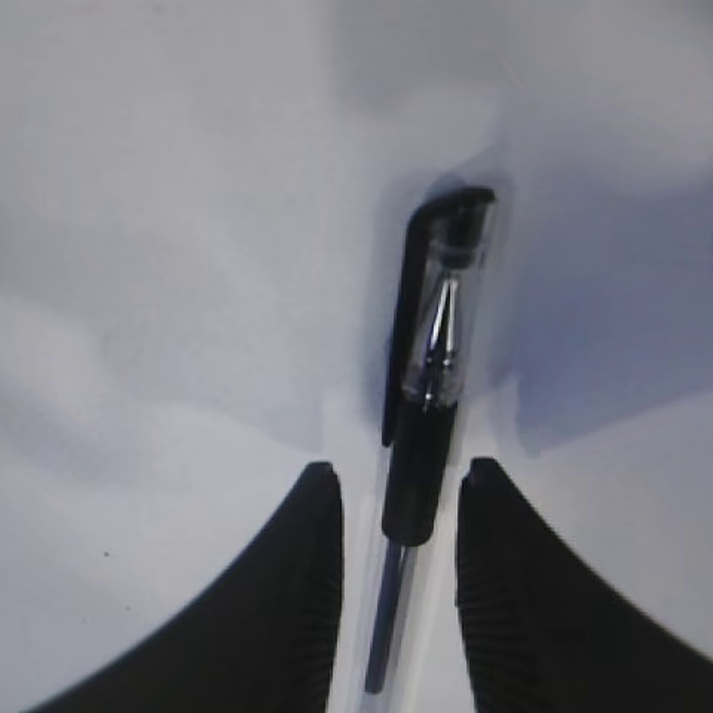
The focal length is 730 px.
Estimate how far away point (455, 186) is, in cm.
11.6
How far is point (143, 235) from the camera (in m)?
0.13
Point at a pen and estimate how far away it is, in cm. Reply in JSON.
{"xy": [449, 229], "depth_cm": 11.1}
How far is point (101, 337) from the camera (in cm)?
14.2
